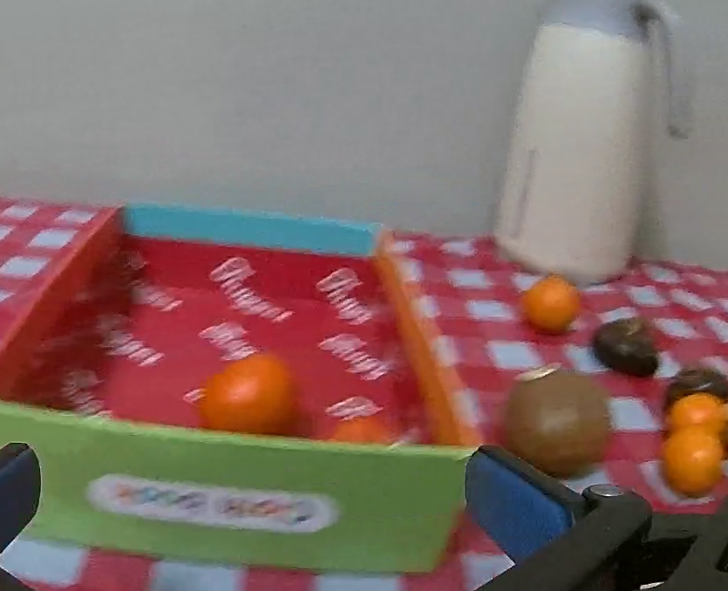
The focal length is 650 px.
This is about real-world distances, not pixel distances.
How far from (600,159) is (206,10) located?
37.2 cm

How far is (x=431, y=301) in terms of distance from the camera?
46.3 cm

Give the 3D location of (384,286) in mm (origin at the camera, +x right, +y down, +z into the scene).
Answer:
(12, -5, 377)

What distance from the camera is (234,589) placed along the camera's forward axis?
0.20 m

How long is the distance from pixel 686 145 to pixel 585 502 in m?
0.67

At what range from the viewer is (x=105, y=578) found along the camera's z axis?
191 mm

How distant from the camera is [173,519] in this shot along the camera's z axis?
0.20m

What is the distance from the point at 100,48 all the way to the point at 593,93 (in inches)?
17.46

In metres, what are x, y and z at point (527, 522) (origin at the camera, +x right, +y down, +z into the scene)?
(0.031, 0.041, 0.112)

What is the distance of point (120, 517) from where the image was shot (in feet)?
0.64

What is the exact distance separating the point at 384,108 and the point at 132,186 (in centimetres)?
25.7

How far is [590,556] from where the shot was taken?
8.1cm

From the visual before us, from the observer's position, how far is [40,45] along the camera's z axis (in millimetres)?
543

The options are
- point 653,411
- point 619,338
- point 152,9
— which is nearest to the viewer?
point 653,411

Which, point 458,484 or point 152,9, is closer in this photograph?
point 458,484

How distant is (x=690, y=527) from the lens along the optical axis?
8.9 cm

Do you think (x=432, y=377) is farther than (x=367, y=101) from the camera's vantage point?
No

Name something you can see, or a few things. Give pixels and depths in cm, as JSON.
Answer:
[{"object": "box", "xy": [255, 510], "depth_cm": 19.6}]
